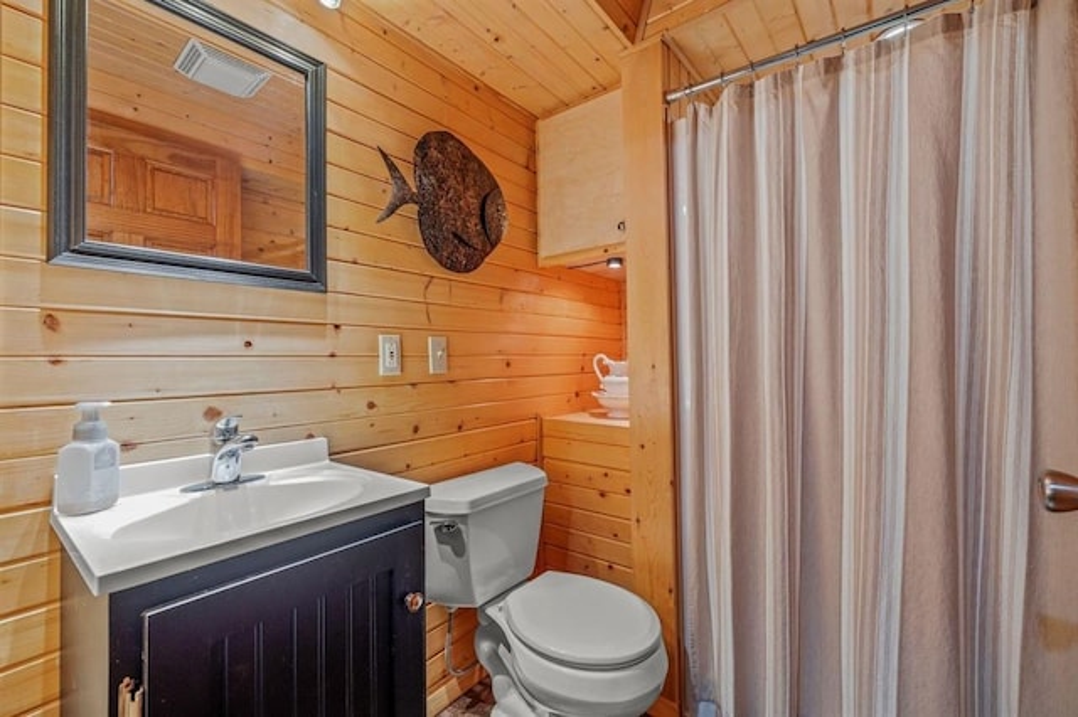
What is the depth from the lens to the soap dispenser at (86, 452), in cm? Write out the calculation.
Edges: (87, 401), (84, 515)
Real size across the view ≈ 20.4 cm
Apparent size = √((87 − 84)² + (515 − 401)²) = 114 px
Focal length ≈ 490 px
Depth = focal length × real size / apparent size = 490 × 20.4 / 114 = 87.7 cm
